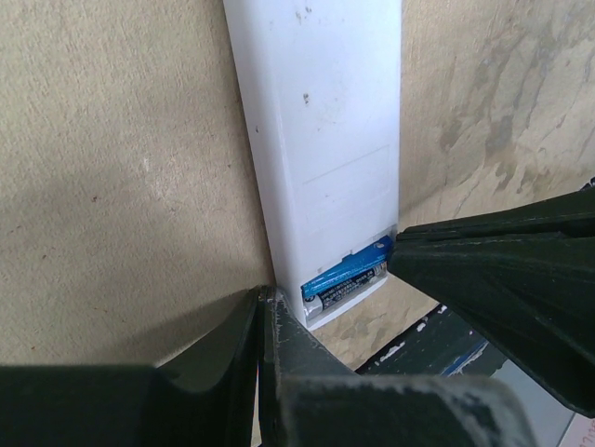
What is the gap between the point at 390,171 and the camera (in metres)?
0.143

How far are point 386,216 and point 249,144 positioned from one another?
59 millimetres

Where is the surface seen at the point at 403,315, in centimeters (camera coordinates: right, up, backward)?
(5.9, -5.1, -22.2)

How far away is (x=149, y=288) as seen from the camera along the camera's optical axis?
0.403ft

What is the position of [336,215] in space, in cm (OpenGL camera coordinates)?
(1.3, 0.3, -13.6)

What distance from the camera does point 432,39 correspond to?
15.9 cm

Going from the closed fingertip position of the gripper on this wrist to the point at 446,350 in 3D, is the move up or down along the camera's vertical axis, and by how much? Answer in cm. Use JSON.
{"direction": "down", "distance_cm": 5.8}

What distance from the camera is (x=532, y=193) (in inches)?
10.39

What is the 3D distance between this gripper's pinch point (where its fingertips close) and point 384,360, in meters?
0.107

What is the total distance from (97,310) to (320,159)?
0.263 feet

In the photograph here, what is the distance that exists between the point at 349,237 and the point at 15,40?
109 millimetres

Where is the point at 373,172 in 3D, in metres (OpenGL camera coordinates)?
(0.026, 0.017, -0.138)

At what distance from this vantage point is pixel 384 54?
122 mm

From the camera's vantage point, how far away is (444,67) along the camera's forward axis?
0.554 feet

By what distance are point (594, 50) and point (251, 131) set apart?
9.60 inches

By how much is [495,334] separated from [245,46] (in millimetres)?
124

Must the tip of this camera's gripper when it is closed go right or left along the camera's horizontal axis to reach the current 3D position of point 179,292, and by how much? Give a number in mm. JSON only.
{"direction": "left", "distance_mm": 27}

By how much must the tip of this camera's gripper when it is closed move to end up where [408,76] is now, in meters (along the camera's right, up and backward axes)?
(0.056, 0.083, -0.010)

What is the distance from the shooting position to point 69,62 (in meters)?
0.091

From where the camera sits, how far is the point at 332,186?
0.426 ft

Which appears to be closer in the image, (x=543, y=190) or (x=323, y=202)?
(x=323, y=202)

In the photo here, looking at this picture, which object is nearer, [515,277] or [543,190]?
[515,277]

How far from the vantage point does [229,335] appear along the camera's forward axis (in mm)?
95

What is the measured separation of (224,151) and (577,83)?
0.238 metres

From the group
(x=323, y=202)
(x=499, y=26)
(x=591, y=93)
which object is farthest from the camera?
(x=591, y=93)

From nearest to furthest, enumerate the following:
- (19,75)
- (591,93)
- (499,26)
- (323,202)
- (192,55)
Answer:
(19,75) < (192,55) < (323,202) < (499,26) < (591,93)
